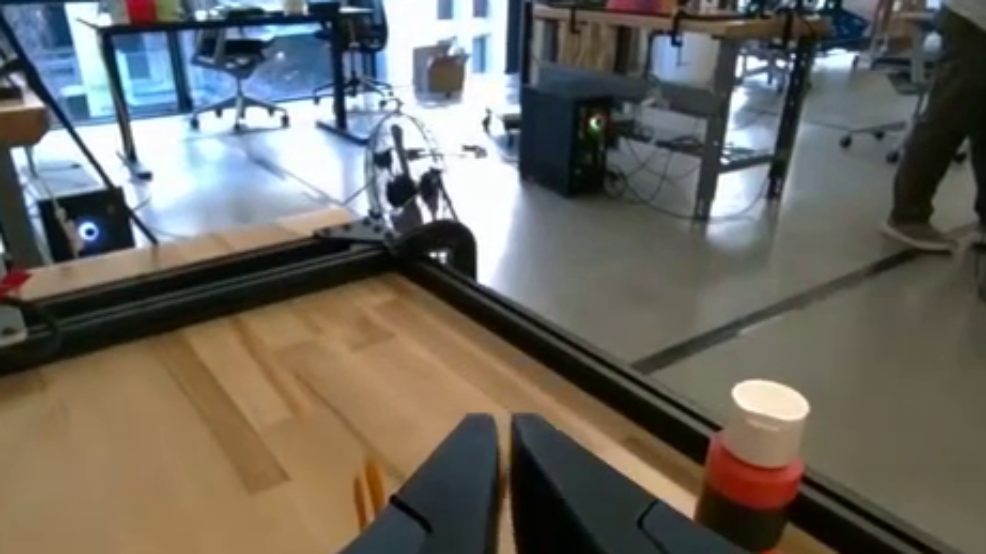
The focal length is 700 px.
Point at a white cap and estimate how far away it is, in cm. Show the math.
Location: (768, 411)
Edges: (754, 465), (774, 384)
Size in the image = √((774 − 754)² + (465 − 384)²) = 83 px
Physical size ≈ 3.1 cm
Depth = focal length × physical size ÷ size in the image = 700 × 3.1 ÷ 83 = 26.1 cm
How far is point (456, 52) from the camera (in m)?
4.955
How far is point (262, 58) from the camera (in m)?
4.326
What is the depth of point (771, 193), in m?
3.399
